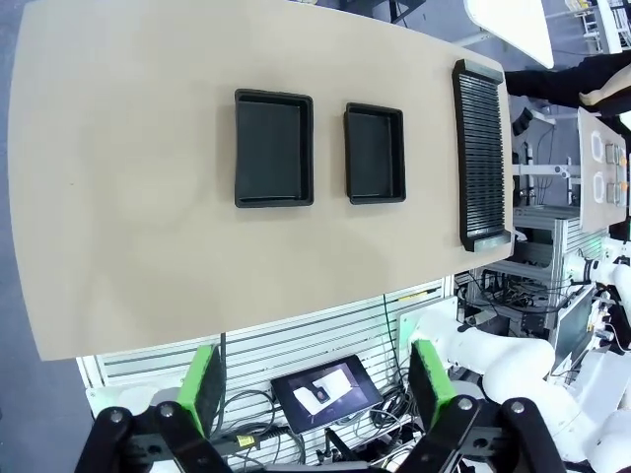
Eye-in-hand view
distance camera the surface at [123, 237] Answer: 49 cm
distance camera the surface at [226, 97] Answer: 54 cm
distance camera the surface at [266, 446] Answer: 81 cm
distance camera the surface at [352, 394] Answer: 81 cm
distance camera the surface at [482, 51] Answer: 215 cm
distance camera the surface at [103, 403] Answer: 60 cm
